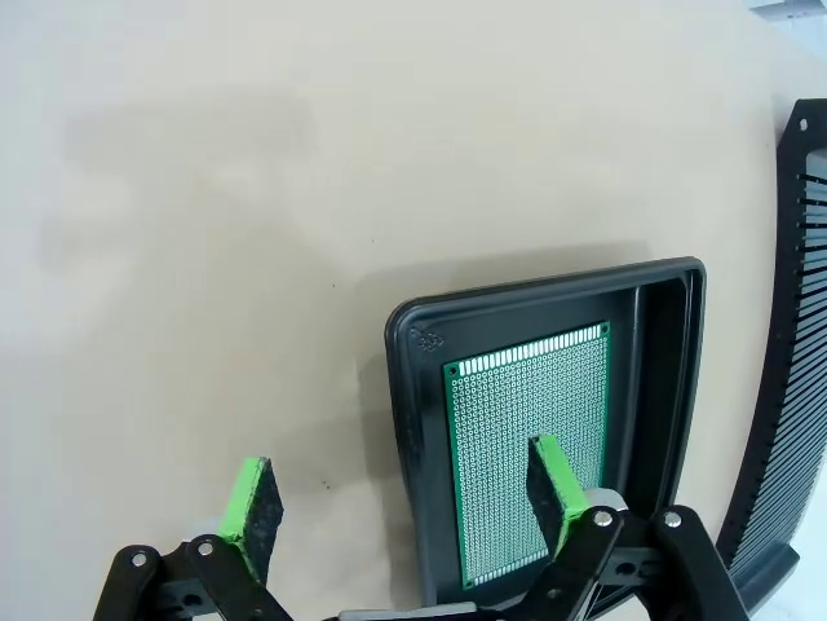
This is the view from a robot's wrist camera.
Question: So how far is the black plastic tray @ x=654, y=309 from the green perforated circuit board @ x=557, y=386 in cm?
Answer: ~5.3 cm

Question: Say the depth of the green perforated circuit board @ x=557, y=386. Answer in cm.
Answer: ~17.9 cm

